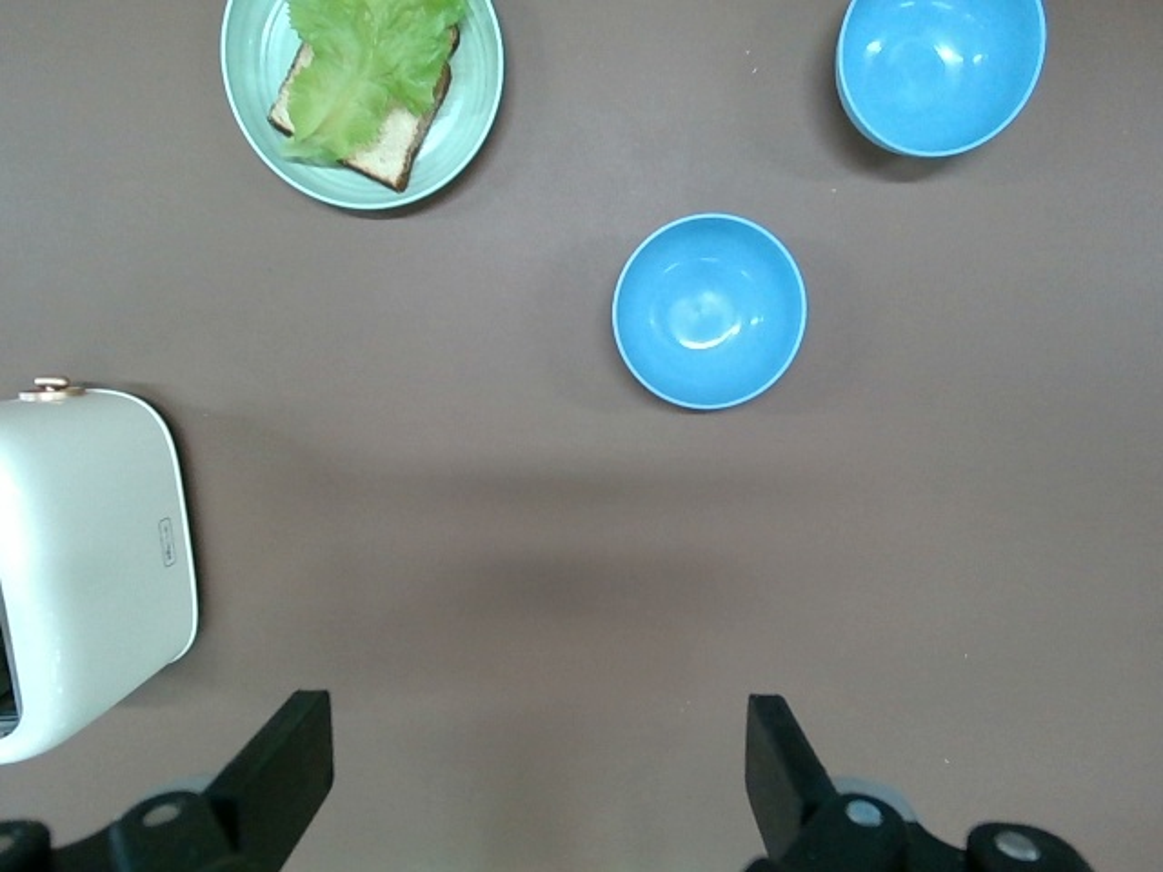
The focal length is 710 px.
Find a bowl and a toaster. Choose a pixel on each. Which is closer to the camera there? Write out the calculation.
Bowl: at (709, 295), depth ≈ 52.3 cm
Toaster: at (99, 598), depth ≈ 45.7 cm
Compare the depths: 45.7 < 52.3
Answer: toaster
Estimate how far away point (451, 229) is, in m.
0.528
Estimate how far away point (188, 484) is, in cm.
56.8
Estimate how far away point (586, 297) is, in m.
0.536
